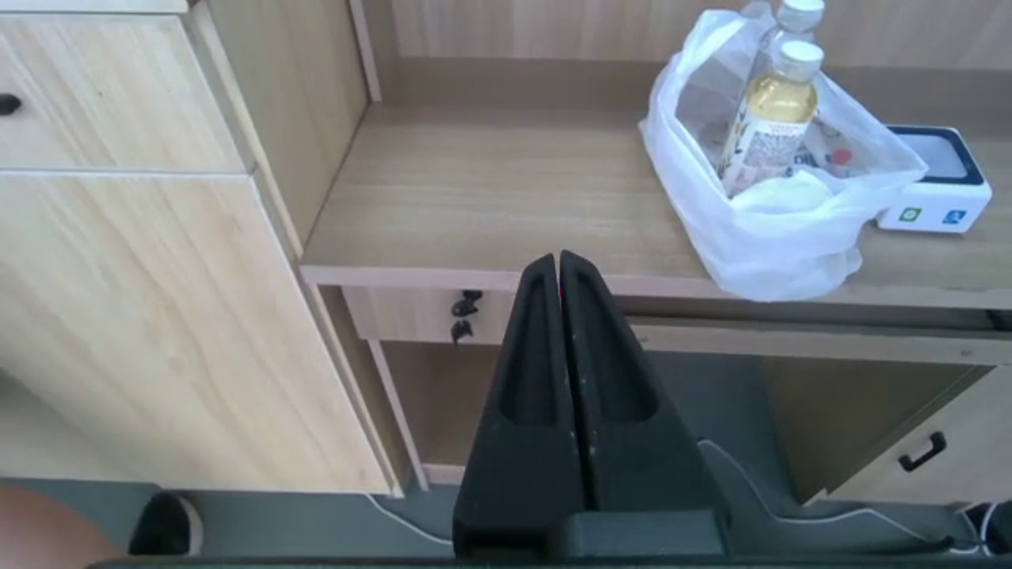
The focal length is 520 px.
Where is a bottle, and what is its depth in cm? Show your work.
Pixel: (778, 108)
Endpoints: (739, 105), (804, 135)
Size in pixels = √((804 - 739)² + (135 - 105)²) = 72 px
True size ≈ 6.2 cm
Depth = focal length × true size / size in pixels = 520 × 6.2 / 72 = 44.8 cm
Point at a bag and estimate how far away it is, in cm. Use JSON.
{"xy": [775, 236], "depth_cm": 41.3}
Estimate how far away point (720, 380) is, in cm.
107.8
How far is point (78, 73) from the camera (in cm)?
34.7
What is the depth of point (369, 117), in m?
0.632
